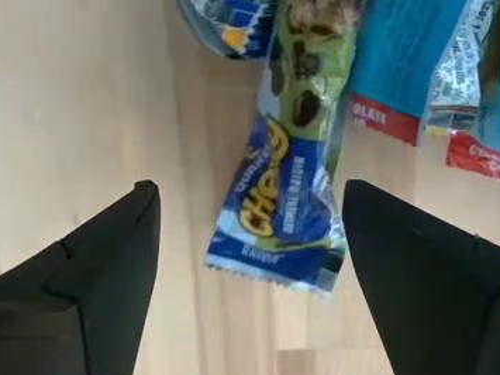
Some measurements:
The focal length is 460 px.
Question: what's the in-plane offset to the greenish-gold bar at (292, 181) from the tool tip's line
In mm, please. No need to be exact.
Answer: Right: 7 mm; up: 5 mm.

